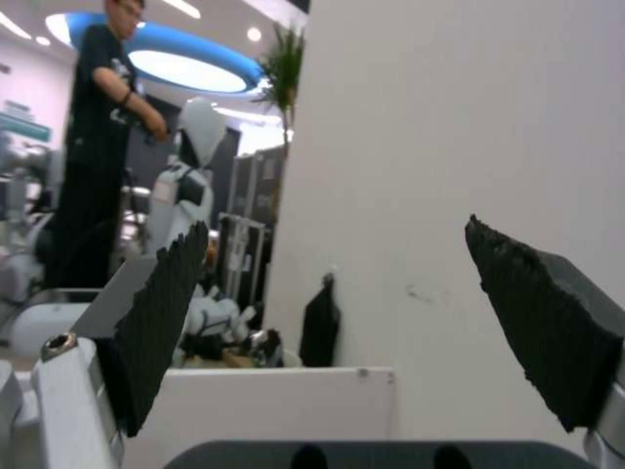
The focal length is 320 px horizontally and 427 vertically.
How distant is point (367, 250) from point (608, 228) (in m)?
0.866

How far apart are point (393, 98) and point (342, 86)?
448mm

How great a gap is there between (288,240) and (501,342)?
1415 mm

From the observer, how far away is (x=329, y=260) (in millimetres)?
1743

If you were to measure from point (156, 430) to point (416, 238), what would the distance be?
1.010 m

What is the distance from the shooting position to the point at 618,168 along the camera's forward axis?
2.590 ft

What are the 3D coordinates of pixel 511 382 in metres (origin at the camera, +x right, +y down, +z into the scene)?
(0.585, 0.327, 0.918)

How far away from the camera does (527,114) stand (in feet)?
3.239

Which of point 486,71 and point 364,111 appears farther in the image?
point 364,111

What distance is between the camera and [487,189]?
1065mm

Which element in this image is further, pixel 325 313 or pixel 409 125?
pixel 325 313

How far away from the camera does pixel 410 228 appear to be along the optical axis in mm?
1311

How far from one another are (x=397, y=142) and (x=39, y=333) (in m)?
1.440

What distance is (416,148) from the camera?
52.81 inches

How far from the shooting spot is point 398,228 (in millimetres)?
1367

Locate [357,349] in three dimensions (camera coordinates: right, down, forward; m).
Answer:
(0.214, 0.402, 1.462)

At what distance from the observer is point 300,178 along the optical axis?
211.2 cm

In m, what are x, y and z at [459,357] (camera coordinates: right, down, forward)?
(0.497, 0.315, 1.060)

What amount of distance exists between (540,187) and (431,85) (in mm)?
563

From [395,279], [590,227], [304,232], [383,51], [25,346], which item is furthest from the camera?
[304,232]

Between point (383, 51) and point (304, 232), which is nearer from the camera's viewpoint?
point (383, 51)

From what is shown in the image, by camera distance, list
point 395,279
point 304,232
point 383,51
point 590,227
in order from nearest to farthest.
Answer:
point 590,227 → point 395,279 → point 383,51 → point 304,232

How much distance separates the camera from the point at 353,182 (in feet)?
5.449
